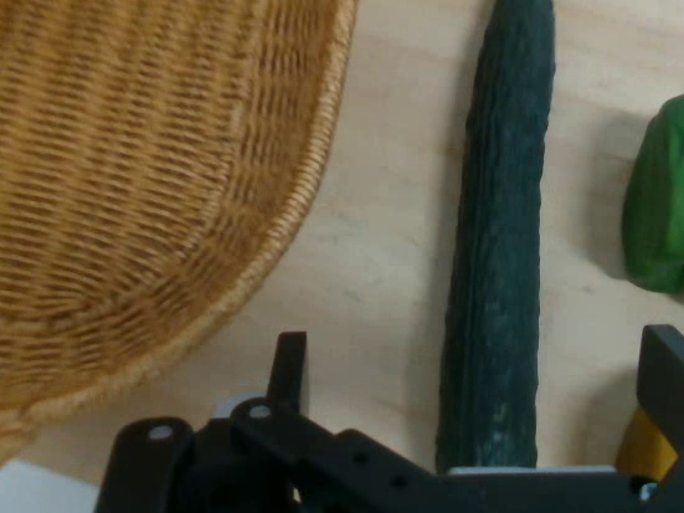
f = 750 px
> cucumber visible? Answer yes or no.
yes
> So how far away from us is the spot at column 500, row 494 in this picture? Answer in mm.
The camera is separated from the spot at column 500, row 494 by 112 millimetres.
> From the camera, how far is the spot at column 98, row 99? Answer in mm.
From where the picture was taken, the spot at column 98, row 99 is about 327 millimetres away.
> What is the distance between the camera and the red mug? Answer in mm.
I can't spot any red mug.
